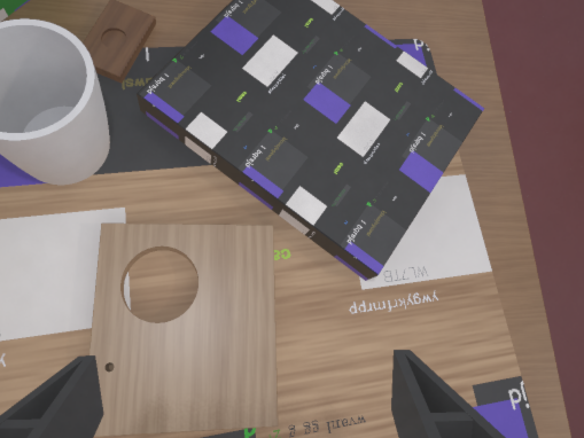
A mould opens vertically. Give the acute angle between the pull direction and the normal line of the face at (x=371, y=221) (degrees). 0°
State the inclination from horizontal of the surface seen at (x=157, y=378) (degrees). 0°
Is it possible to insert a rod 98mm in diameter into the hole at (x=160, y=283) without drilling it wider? no
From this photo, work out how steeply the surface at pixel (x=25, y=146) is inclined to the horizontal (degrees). 89°
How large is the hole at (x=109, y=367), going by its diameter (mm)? 6mm
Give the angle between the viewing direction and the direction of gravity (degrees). 18°
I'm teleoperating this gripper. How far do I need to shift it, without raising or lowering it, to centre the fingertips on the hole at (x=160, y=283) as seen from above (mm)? 62mm
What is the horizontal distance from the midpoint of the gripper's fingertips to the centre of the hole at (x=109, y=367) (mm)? 65mm
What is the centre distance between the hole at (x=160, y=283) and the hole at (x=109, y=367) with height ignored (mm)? 59mm
